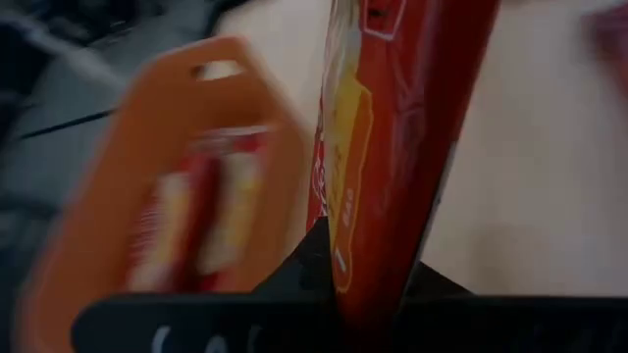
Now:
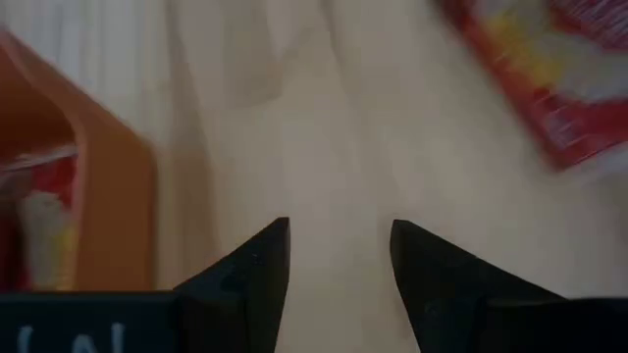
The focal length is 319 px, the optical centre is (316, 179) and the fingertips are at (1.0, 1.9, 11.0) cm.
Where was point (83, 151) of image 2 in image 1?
[273, 136]
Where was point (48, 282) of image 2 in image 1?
[239, 208]
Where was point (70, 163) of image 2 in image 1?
[256, 137]
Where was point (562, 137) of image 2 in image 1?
out of view
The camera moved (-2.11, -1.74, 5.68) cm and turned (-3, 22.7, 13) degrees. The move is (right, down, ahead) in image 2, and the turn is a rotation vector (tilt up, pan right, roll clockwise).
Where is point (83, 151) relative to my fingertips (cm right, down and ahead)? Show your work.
Same point in image 1: (273, 136)
Lens distortion: small, but the point shifts too little to triangulate reliably
Depth: about 16.3 cm
Right of the camera: about -12.1 cm
Down from the camera: about -1.5 cm
From the fingertips = (right, down, depth) - fingertips = (-12.1, -1.5, 16.3) - (1.0, 1.9, 11.0) = (-13.1, -3.4, 5.3) cm
Between the fingers? no
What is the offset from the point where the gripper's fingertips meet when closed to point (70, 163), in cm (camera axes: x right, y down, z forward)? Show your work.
Same point in image 1: (256, 137)
Lens distortion: small, but the point shifts too little to triangulate reliably
Depth: about 19.5 cm
Right of the camera: about -15.3 cm
Down from the camera: about -1.0 cm
From the fingertips = (right, down, depth) - fingertips = (-15.3, -1.0, 19.5) - (1.0, 1.9, 11.0) = (-16.3, -2.9, 8.5) cm
Between the fingers? no
